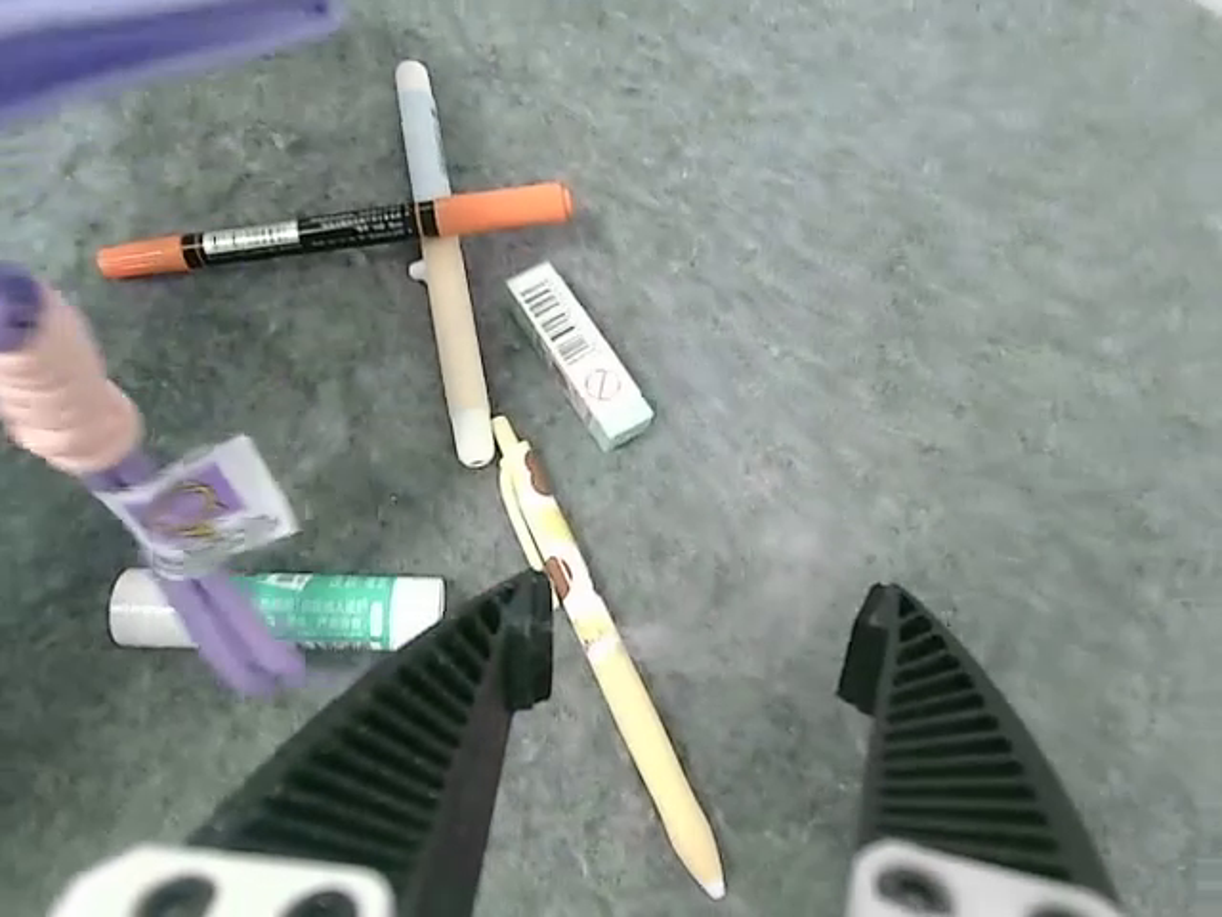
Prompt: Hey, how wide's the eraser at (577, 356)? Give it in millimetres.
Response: 18 millimetres wide.

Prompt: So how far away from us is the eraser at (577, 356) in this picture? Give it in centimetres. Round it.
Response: Roughly 26 centimetres from the viewpoint.

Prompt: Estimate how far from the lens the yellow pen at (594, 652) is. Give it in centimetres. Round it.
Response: It's 24 centimetres away.

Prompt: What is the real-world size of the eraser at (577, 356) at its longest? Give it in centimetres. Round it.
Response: I'd put the eraser at (577, 356) at 6 centimetres.

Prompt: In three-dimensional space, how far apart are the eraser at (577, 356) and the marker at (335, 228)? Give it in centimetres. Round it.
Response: That's roughly 8 centimetres.

